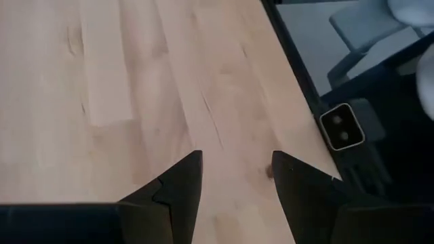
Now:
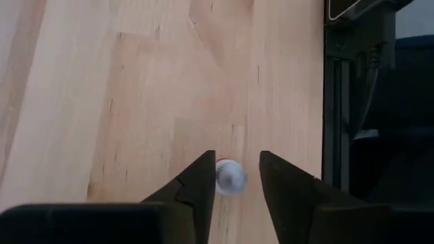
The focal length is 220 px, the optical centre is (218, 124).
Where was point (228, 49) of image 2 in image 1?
hidden
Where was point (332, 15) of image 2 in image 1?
[335, 146]
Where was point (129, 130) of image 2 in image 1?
out of view
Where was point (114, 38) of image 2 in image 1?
[212, 221]
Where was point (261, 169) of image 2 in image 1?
on the gripper
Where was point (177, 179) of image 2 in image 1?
on the gripper
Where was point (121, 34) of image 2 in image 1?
[214, 216]
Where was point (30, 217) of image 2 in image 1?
on the gripper
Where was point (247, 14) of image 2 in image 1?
hidden
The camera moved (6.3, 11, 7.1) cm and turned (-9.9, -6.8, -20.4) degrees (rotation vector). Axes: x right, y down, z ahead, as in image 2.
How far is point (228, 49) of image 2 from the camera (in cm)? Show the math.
In image 1: hidden, so can't triangulate
Estimated depth ≈ 15.7 cm
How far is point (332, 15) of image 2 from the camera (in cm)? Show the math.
In image 1: (335, 146)
Lens distortion: small
With the camera's turn undone = (335, 146) rotated by (9.9, 6.8, 20.4) degrees = (358, 155)
Parallax in y = 155 - 15 = 140 px
Pixels from centre = 155 - 124 = 31 px
Depth = (focal length * move down - pixels from centre * move ahead) / parallax = (220 * 11 - 31 * 7.1) / 140 = (2420 - 220.1) / 140 = 2199.9 / 140 = 15.7 cm
